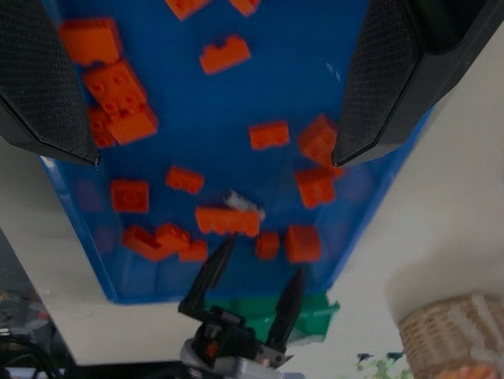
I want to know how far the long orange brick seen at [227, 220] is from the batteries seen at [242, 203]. 23 mm
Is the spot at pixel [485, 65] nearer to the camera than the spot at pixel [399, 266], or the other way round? the spot at pixel [485, 65]
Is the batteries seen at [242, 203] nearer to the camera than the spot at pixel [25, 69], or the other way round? the spot at pixel [25, 69]
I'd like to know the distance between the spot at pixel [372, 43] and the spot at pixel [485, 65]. 244 mm
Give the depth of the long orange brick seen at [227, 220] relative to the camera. 318 mm
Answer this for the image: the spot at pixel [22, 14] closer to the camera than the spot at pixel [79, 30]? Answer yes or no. yes
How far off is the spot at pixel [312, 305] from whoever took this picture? 375 mm
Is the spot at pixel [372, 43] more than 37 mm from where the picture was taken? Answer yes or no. yes
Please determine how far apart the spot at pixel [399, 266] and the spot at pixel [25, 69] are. 506 mm
